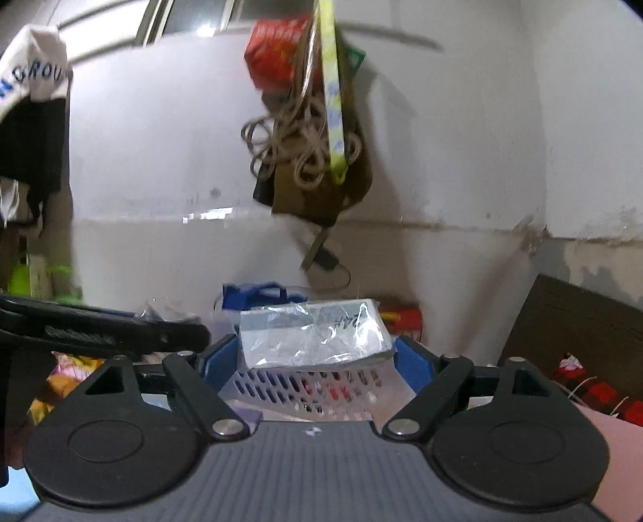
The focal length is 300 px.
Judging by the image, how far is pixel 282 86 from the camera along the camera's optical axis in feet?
2.265

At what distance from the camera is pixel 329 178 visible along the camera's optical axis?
2.072 feet

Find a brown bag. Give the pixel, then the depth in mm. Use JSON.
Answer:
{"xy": [322, 193], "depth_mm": 658}

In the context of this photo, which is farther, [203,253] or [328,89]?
[203,253]

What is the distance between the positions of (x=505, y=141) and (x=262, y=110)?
0.860 meters

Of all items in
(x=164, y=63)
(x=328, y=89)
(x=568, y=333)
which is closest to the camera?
(x=328, y=89)

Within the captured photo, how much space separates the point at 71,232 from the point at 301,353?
3.928 ft

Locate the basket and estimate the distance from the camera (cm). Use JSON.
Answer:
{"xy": [306, 382], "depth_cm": 12.9}

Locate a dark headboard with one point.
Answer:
[583, 321]

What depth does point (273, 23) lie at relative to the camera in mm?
642

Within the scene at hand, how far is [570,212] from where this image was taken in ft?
2.515

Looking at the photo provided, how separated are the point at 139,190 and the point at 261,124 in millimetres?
506

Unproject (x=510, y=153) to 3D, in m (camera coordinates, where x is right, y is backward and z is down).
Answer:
(0.710, -0.872, -0.416)

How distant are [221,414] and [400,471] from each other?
41 mm

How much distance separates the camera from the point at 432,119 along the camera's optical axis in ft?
2.806

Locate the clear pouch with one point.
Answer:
(314, 337)

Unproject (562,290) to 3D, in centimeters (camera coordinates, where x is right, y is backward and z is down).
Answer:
(83.5, -76.0, 7.8)

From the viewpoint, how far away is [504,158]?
2.874ft

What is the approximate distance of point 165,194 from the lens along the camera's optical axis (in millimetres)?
864

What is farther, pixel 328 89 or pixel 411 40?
pixel 411 40

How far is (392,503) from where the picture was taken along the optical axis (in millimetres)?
36
